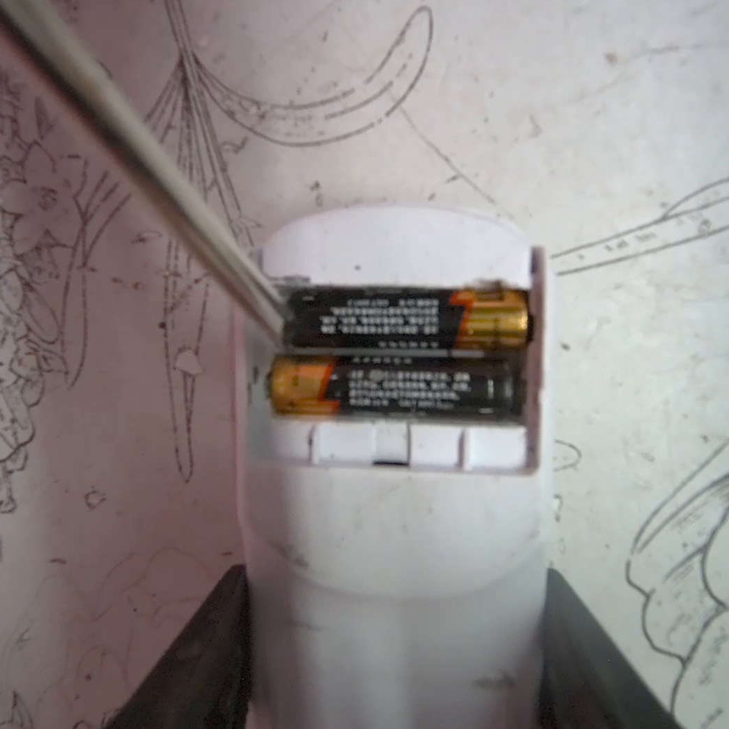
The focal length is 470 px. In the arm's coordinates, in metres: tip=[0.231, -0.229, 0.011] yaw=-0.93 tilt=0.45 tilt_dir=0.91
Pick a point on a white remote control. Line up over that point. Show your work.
White remote control: pixel (394, 573)
Going straight down, the gripper lands at: (387, 601)
Error right in the image ~ 0.003 m
Error up in the image ~ 0.012 m
Image right, in the arm's axes = (cos(yaw), sin(yaw)) = (cos(-0.93), sin(-0.93)) = (0.598, -0.802)
Image up, in the arm's axes = (-sin(yaw), cos(yaw)) = (0.802, 0.598)
Move = error right * image right + error up * image up = 0.003 * (0.598, -0.802) + 0.012 * (0.802, 0.598) = (0.011, 0.005) m
New position = tip + move = (0.231, -0.229) + (0.011, 0.005) = (0.242, -0.224) m
Distance to move = sqrt(0.011**2 + 0.005**2) = 0.012 m
Lined up already (within 0.02 m)? 0.012 < 0.02, so yes
